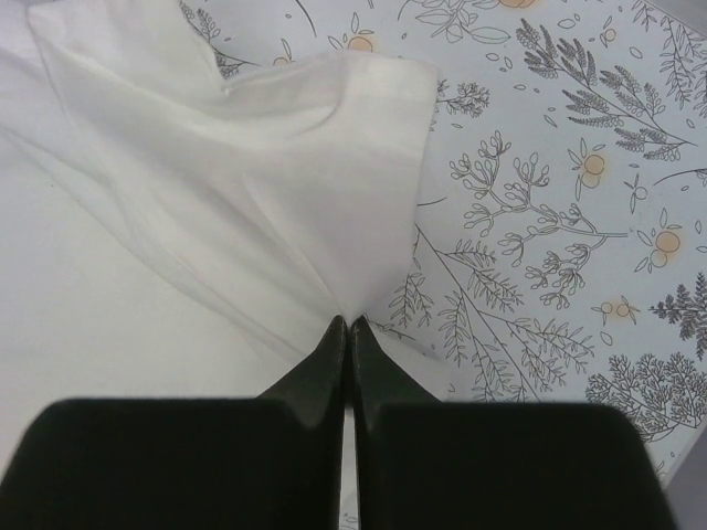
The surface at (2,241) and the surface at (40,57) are 9.8 centimeters apart.
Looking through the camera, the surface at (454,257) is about 23.2 centimeters away.
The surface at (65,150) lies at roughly 21.5 centimeters from the camera.
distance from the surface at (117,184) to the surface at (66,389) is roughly 11.8 centimeters
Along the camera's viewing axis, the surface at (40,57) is 20.9 centimeters out.
